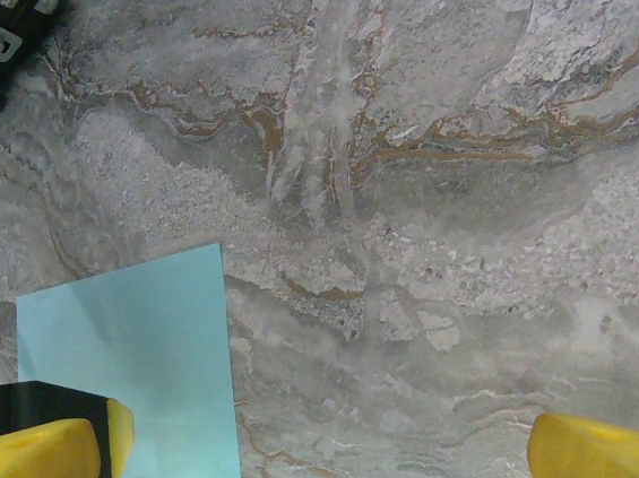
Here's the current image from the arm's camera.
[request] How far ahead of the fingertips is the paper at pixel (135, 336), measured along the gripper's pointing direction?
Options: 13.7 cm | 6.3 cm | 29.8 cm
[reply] 13.7 cm
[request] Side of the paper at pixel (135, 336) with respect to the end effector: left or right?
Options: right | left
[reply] left
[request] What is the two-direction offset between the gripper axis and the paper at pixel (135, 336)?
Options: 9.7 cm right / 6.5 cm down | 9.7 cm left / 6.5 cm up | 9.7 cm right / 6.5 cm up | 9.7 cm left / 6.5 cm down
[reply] 9.7 cm left / 6.5 cm down
